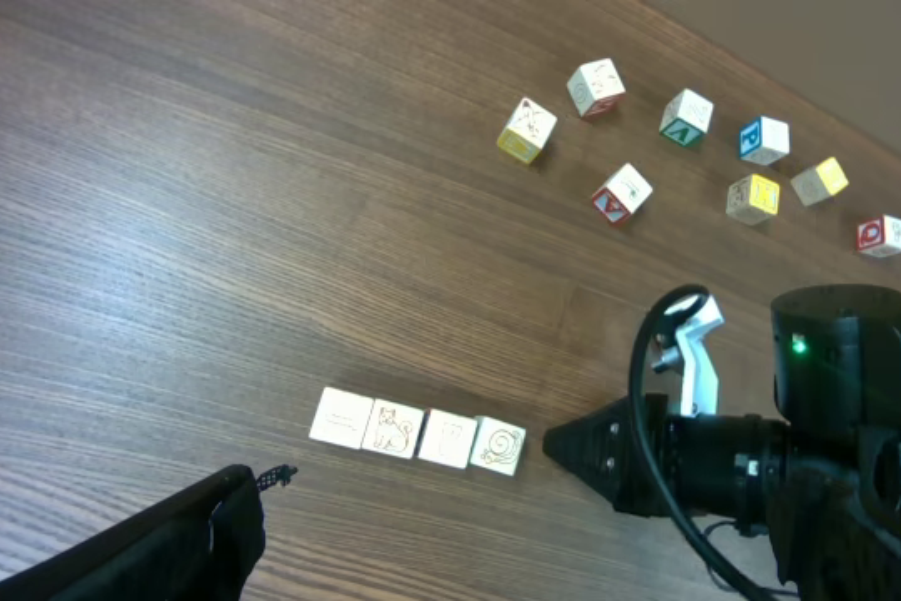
**Suppose the white cube located at [594, 84] stays put and the yellow cube located at [753, 194] gets nudged toward it. Seen from the camera, does the yellow cube located at [753, 194] slide left or right?
a) left b) right**
a)

**Is there more horizontal room between the yellow cube located at [753, 194] and the left edge of the photo than between it and the right edge?
a) no b) yes**
b)

**If you swept your gaze across the photo from one side edge to the other, which edge, right or left, should you start from to reach the white cube located at [594, 84] as early as possible?
a) right b) left**
a)

